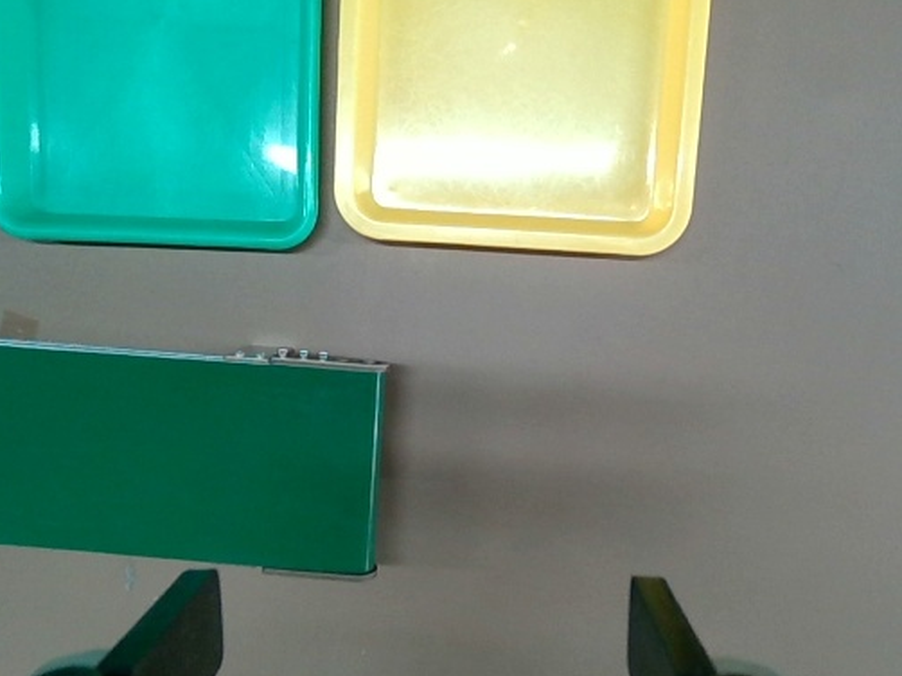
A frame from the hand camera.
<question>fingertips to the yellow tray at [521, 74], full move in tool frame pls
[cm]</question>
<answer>4.8 to the right, 21.7 up and 38.9 forward</answer>
